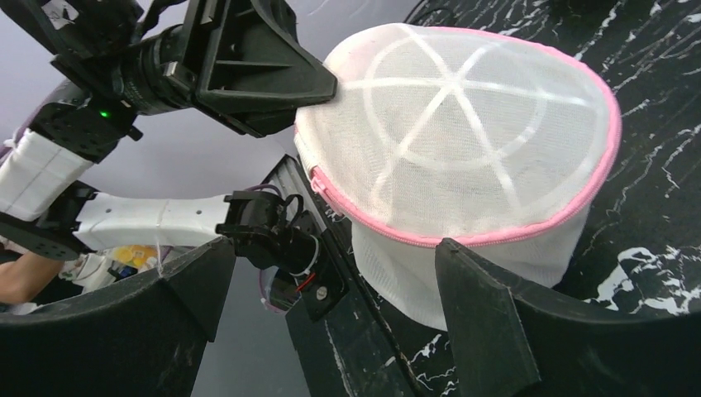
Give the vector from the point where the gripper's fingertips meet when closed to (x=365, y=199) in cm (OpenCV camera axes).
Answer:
(1.5, -1.9, 2.5)

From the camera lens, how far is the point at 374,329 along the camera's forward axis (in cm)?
40.4

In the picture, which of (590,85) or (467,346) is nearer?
(467,346)

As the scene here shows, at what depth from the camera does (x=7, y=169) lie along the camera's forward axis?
0.35m

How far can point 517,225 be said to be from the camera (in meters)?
0.15

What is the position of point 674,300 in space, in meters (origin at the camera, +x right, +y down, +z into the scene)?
(0.219, 0.067, 0.240)

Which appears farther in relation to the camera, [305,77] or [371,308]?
[371,308]

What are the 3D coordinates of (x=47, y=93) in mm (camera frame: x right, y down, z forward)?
(-493, -177, 575)

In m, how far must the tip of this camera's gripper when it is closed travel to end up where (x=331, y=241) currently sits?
0.39

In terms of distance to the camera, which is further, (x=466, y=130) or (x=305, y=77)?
(x=305, y=77)

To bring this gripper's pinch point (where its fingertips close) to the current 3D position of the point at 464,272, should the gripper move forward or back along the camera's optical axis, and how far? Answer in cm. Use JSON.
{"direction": "back", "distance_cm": 4.0}

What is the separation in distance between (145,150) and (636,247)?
2.424 feet

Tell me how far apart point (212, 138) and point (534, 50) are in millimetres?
649

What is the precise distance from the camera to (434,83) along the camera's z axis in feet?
0.56

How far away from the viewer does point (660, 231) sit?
263 mm

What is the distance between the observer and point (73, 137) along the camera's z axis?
0.994 feet

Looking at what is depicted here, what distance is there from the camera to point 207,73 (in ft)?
0.70

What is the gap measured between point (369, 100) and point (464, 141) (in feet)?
0.18

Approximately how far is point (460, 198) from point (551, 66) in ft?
0.24

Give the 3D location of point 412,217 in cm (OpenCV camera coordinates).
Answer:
(2.8, 0.7, 16.4)

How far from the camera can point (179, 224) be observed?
449 mm

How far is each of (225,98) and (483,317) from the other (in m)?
0.18

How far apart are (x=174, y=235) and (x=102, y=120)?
206mm

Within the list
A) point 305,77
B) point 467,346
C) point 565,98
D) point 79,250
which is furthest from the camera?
point 79,250

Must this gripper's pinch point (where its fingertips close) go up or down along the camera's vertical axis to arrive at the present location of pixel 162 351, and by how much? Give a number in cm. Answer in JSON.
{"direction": "down", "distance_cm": 2.0}

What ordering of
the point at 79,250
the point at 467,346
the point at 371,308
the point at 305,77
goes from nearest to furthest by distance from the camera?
the point at 467,346 < the point at 305,77 < the point at 371,308 < the point at 79,250

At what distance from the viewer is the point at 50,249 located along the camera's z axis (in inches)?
17.67
